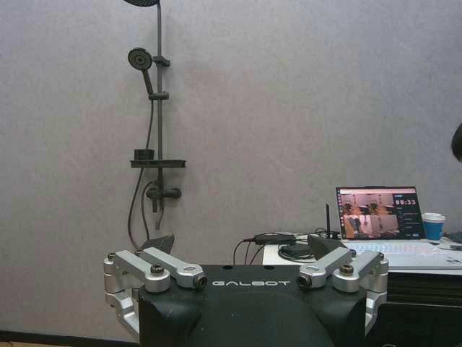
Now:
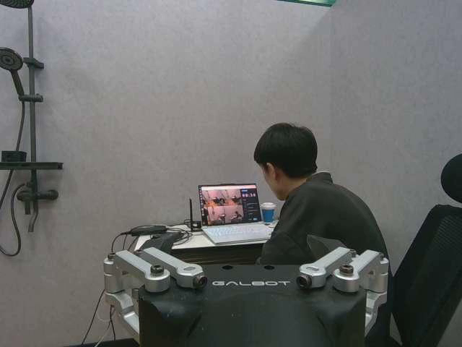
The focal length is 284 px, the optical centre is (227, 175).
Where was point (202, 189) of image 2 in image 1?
[341, 192]
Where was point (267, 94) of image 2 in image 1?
[430, 66]
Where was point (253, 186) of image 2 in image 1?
[411, 190]
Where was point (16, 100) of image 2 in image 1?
[147, 99]
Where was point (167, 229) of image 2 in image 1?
[297, 239]
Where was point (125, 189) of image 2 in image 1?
[247, 189]
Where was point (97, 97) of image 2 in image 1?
[219, 90]
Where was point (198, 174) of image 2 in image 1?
[332, 174]
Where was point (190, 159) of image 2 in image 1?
[322, 155]
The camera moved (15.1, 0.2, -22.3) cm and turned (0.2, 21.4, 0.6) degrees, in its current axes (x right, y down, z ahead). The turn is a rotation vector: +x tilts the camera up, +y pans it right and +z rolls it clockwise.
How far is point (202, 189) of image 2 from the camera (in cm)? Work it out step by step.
In image 1: (341, 192)
Lens distortion: small
Without the rotation = (341, 192) rotated by (-0.2, -21.4, -0.6) degrees = (230, 191)
Disparity in x = 230 - 202 = 28 px
Pixels from centre = 230 - 227 = 3 px
Depth = (focal length × move right - pixels from centre × move ahead) / disparity = (284 × 15.1 - 3 × (-22.3)) / 28 = (4288.4 - (-66.9)) / 28 = 4355.3 / 28 = 155.5 cm
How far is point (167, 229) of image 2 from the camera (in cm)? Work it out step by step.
In image 1: (297, 239)
Lens distortion: small
Without the rotation = (297, 239) rotated by (-0.2, -21.4, -0.6) degrees = (190, 239)
Disparity in x = 190 - 167 = 23 px
Pixels from centre = 190 - 227 = -37 px
Depth = (focal length × move right - pixels from centre × move ahead) / disparity = (284 × 15.1 - (-37) × (-22.3)) / 23 = (4288.4 - 825.1) / 23 = 3463.3 / 23 = 150.6 cm
